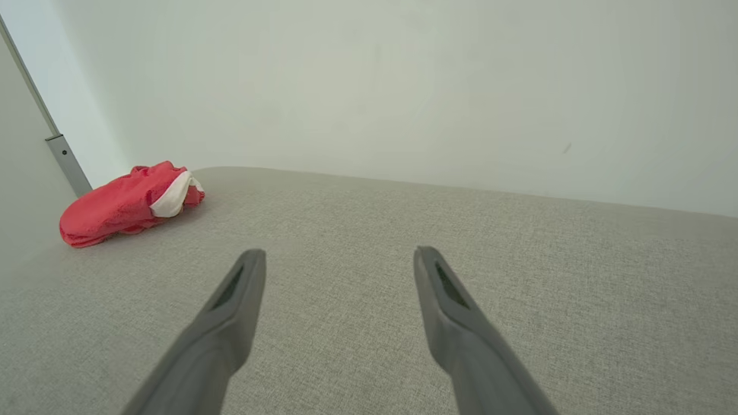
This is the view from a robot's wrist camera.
### Estimate the distance that separates the spot at pixel (39, 38) and the garment at (128, 203).
approx. 36.0 inches

### Kindly provide the distance between the spot at pixel (632, 209) and the spot at pixel (11, 395).
approx. 20.6 inches

### Estimate the camera's range to the garment at (128, 203).
approx. 14.9 inches

### Is the spot at pixel (625, 159) farther from the camera than the spot at pixel (174, 210)?
yes

### The spot at pixel (630, 362) and the spot at pixel (39, 38): which one is nearer to the camera?
the spot at pixel (630, 362)

### Where along the depth axis is the spot at pixel (11, 395), counting from the camera?
approx. 9.3 inches

